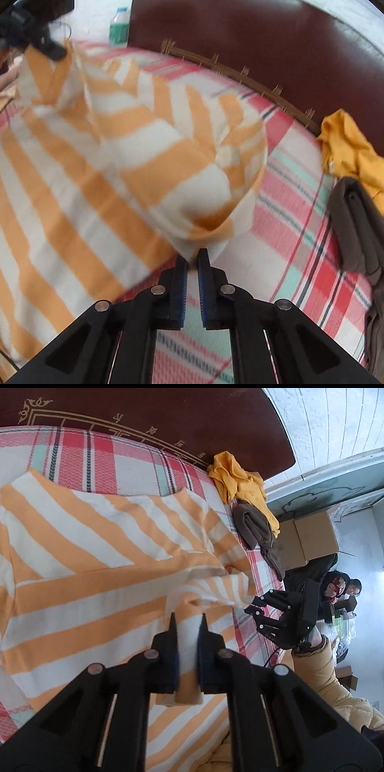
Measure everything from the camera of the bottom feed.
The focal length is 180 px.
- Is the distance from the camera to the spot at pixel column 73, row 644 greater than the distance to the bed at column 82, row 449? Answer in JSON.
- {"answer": false}
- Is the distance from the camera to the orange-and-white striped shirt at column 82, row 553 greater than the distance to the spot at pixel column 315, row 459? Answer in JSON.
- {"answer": false}
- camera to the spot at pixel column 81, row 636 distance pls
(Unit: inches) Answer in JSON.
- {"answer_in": 6}
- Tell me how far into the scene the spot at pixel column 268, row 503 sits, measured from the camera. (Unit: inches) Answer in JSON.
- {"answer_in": 36}
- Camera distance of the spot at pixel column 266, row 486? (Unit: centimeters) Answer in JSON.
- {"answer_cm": 71}
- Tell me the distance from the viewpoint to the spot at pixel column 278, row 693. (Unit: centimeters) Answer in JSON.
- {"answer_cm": 6}
